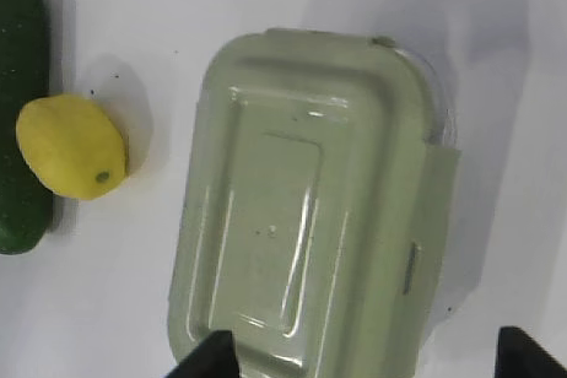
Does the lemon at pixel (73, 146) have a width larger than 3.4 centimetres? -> yes
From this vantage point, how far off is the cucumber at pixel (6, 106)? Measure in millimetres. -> 346 millimetres
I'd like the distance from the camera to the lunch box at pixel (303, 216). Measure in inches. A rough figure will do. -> 8 inches
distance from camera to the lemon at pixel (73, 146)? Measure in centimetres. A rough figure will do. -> 31 centimetres
